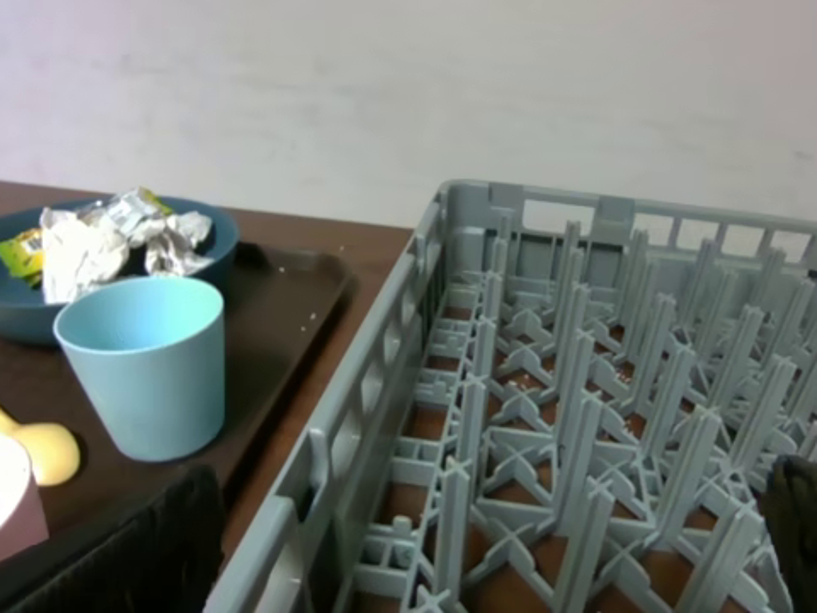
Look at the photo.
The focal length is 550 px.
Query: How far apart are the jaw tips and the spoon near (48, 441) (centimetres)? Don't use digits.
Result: thirty-two centimetres
